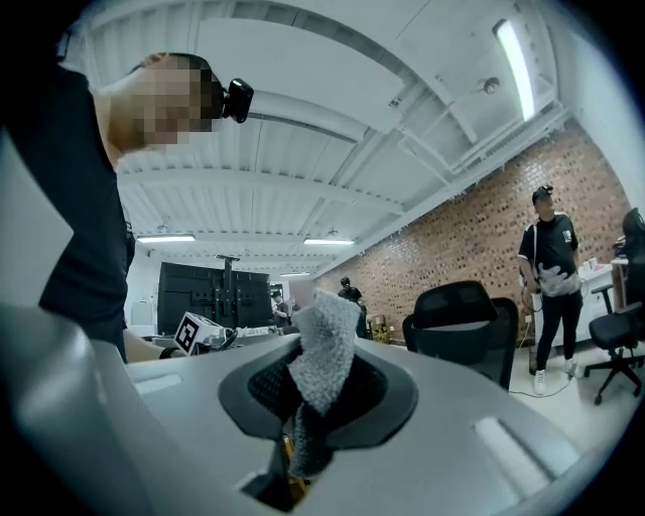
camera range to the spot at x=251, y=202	2271 millimeters
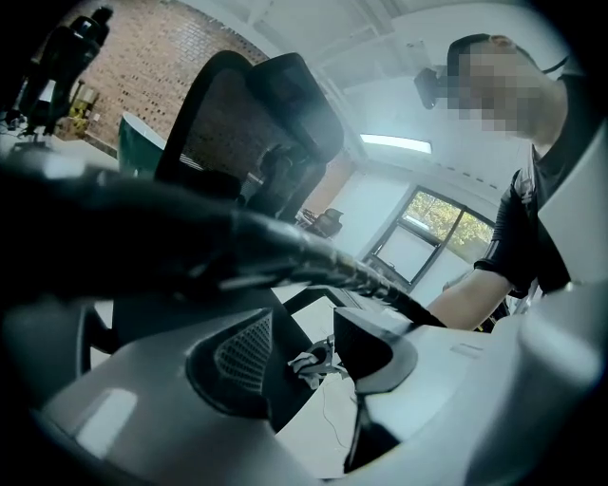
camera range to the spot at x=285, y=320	455 millimeters
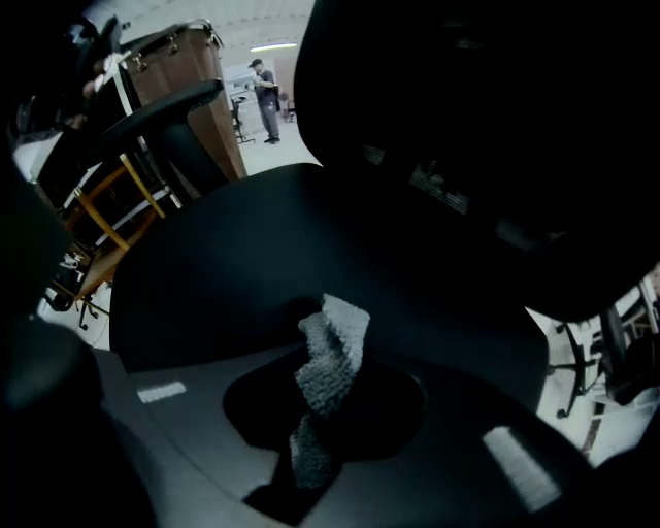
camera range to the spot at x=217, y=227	180 millimeters
